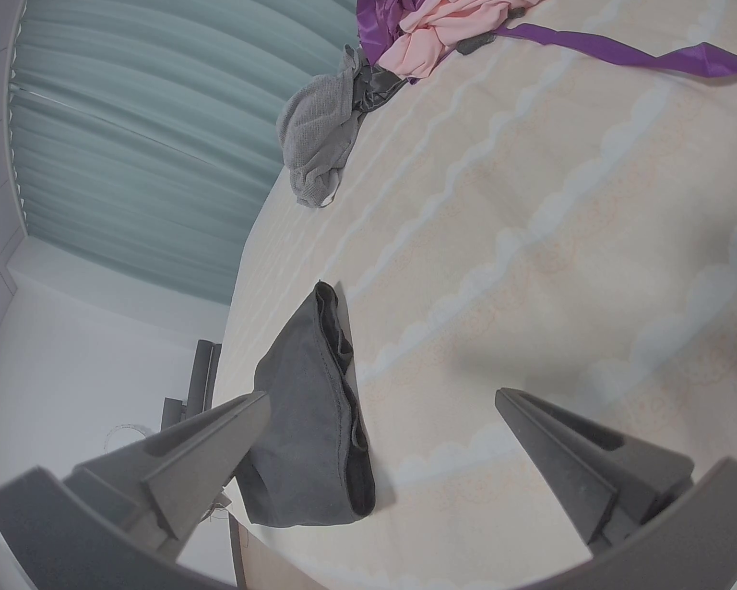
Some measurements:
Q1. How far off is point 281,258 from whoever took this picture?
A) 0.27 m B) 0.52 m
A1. B

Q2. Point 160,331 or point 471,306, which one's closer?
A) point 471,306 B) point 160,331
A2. A

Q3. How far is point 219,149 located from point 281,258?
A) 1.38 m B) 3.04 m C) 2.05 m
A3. A

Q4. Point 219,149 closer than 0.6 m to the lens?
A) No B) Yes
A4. A

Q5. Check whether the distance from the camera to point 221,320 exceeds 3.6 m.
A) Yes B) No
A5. B

